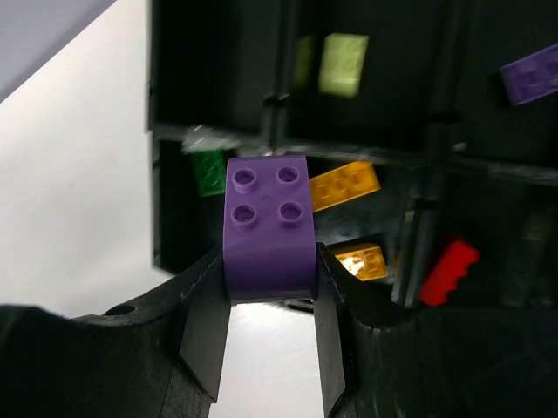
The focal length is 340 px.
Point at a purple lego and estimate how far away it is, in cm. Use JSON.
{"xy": [268, 230], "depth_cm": 11.7}
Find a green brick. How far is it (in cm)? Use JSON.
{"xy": [207, 161], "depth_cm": 35.5}
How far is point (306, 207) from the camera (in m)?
0.121
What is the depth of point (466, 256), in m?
0.291
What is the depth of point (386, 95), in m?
0.307
